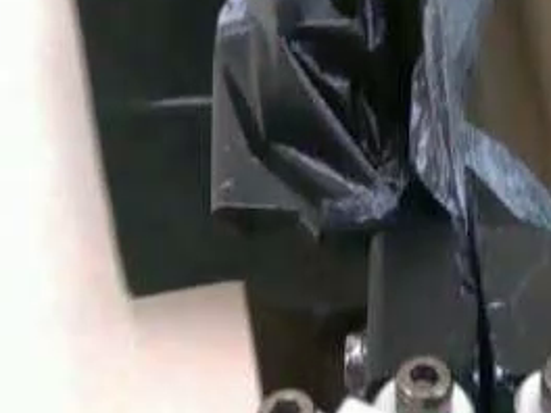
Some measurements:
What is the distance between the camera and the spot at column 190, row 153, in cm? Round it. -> 52 cm.
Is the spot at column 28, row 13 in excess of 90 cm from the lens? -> Nope.
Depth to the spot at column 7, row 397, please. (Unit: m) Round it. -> 0.58 m.
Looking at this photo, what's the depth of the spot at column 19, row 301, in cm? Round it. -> 56 cm.
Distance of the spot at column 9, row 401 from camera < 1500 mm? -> Yep.
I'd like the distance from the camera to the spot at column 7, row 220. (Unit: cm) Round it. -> 53 cm.
